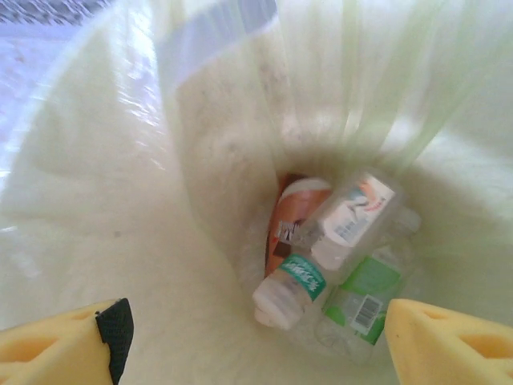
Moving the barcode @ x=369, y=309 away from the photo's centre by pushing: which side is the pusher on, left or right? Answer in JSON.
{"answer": "left"}
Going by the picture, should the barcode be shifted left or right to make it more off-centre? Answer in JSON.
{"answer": "right"}
